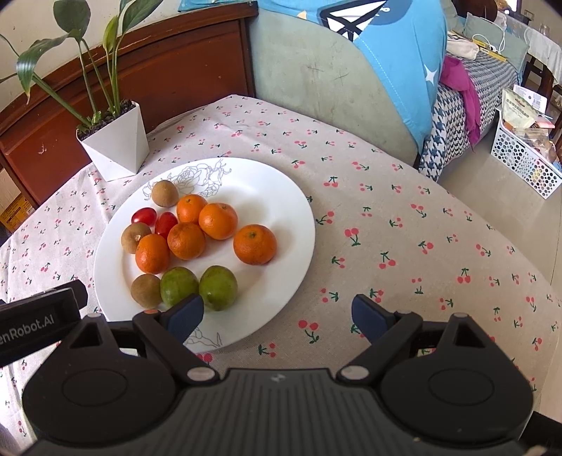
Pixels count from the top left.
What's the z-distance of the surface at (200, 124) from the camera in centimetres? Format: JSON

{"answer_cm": 36.7}

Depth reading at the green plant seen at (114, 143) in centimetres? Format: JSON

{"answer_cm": 26.3}

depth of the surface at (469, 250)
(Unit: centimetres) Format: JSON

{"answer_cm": 19.5}

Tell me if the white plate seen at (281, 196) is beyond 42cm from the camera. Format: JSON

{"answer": false}

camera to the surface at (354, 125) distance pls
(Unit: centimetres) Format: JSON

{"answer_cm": 34.0}

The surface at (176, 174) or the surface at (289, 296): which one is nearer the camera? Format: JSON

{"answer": "surface at (289, 296)"}

